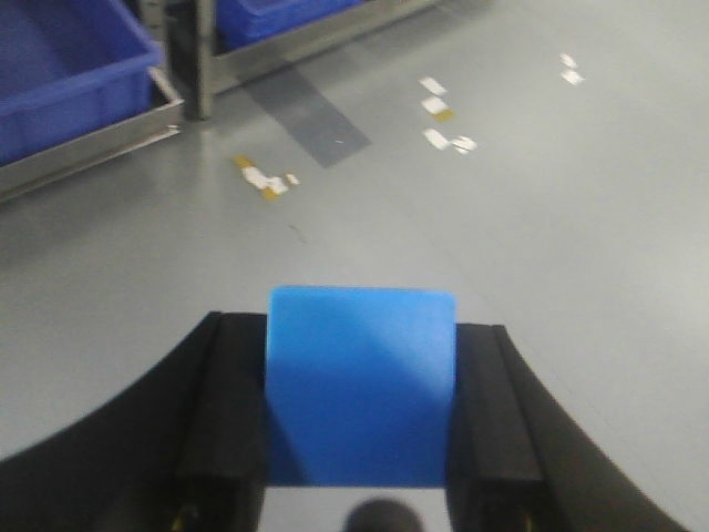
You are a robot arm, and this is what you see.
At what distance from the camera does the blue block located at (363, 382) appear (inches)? Relative to the camera, the blue block located at (363, 382) sits at a depth of 3.9in.
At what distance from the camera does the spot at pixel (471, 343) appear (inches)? Relative to the camera, the spot at pixel (471, 343) sits at a depth of 4.1in.
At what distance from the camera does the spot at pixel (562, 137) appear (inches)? Relative to the camera, the spot at pixel (562, 137) sits at a depth of 62.0in.
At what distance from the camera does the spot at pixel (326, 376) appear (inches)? Relative to the camera, the spot at pixel (326, 376) sits at a depth of 3.9in.
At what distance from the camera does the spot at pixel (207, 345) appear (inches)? Relative to the camera, the spot at pixel (207, 345) sits at a depth of 3.9in.
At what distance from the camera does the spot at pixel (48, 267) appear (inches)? Relative to the camera, the spot at pixel (48, 267) sits at a depth of 44.5in.
